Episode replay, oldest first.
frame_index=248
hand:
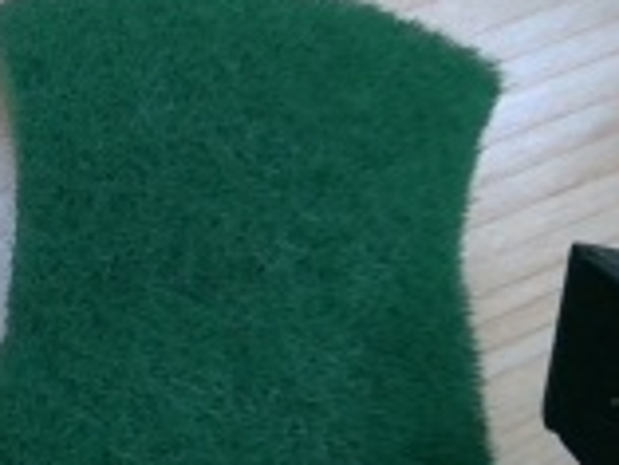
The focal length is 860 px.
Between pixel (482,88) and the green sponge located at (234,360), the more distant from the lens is pixel (482,88).
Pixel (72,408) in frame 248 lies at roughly 9.8 centimetres from the camera.
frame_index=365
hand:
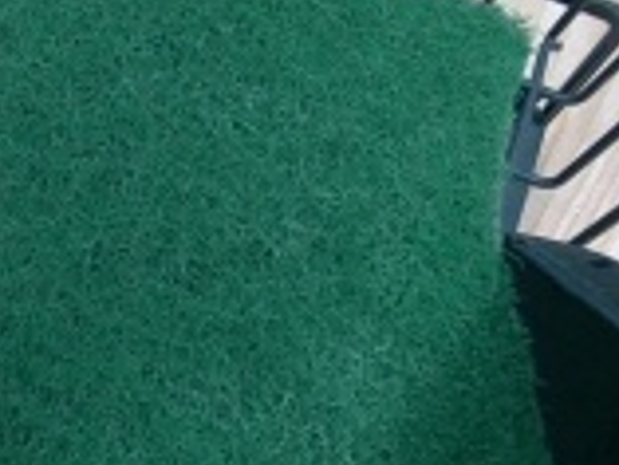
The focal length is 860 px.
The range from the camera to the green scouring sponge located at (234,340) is 7.6 centimetres.
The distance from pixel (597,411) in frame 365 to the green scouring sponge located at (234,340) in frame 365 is 3.4 centimetres.
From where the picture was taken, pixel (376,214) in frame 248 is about 11.6 centimetres away.
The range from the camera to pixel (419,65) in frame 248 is 12.9 centimetres.
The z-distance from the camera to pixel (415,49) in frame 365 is 9.3 centimetres.
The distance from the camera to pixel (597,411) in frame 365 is 8.4 centimetres.
